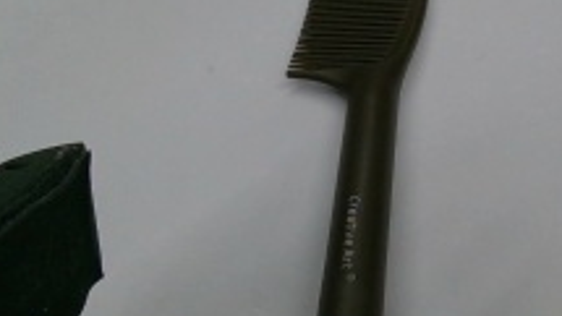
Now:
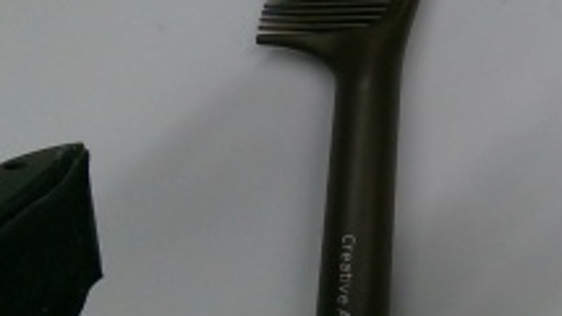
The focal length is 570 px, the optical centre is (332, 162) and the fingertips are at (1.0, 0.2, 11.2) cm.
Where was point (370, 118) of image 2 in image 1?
[374, 120]
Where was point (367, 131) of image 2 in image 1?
[372, 128]
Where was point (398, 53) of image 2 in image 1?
[397, 81]
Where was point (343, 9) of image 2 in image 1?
[354, 51]
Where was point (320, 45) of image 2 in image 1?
[336, 77]
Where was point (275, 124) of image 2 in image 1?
[297, 135]
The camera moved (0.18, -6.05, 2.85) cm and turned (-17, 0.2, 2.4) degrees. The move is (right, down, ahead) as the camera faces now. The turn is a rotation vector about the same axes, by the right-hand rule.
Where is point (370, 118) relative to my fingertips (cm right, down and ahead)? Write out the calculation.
Match in image 1: (374, 120)
Lens distortion: small
With the camera's turn undone = (374, 120) rotated by (17, -0.2, -2.4) degrees = (369, -61)
Shift in y = -61 - 118 = -179 px
Pixels from centre = -61 - 162 = -223 px
Depth = (focal length × move down - pixels from centre × move ahead) / shift = (570 × (-6.05) - (-223) × 2.85) / (-179) = (-3448.5 - (-635.55)) / (-179) = -2812.95 / (-179) = 15.7 cm
Right of the camera = (x - centre x) × depth / focal length = (370 - 332) × 15.7 / 570 = 1.0 cm
Down from the camera = (y - centre y) × depth / focal length = (118 - 162) × 15.7 / 570 = -1.2 cm
Offset = (right, down, depth) - fingertips = (1.0, -1.2, 15.7) - (1.0, 0.2, 11.2) = (0.0, -1.4, 4.5) cm
Between the fingers? no
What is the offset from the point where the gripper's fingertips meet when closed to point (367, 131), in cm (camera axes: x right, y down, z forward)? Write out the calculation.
Match in image 1: (372, 128)
Lens distortion: small
With the camera's turn undone = (372, 128) rotated by (17, -0.2, -2.4) degrees = (367, -52)
Shift in y = -52 - 131 = -183 px
Pixels from centre = -52 - 162 = -214 px
Depth = (focal length × move down - pixels from centre × move ahead) / shift = (570 × (-6.05) - (-214) × 2.85) / (-183) = (-3448.5 - (-609.9)) / (-183) = -2838.6 / (-183) = 15.5 cm
Right of the camera = (x - centre x) × depth / focal length = (367 - 332) × 15.5 / 570 = 1.0 cm
Down from the camera = (y - centre y) × depth / focal length = (131 - 162) × 15.5 / 570 = -0.8 cm
Offset = (right, down, depth) - fingertips = (1.0, -0.8, 15.5) - (1.0, 0.2, 11.2) = (0.0, -1.0, 4.3) cm
Between the fingers? no
